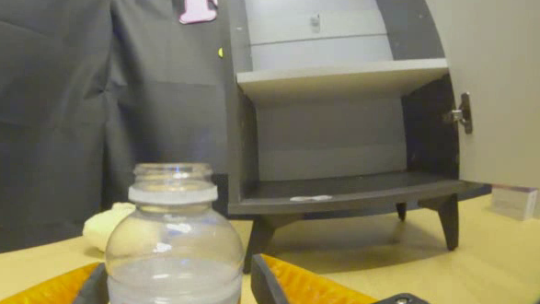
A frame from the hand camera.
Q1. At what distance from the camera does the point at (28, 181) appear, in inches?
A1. 28.3 inches

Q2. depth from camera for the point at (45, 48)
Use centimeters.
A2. 78.4 centimeters

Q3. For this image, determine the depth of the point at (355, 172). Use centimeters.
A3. 72.7 centimeters

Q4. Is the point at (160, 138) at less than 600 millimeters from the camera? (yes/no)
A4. no

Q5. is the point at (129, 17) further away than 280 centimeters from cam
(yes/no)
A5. no

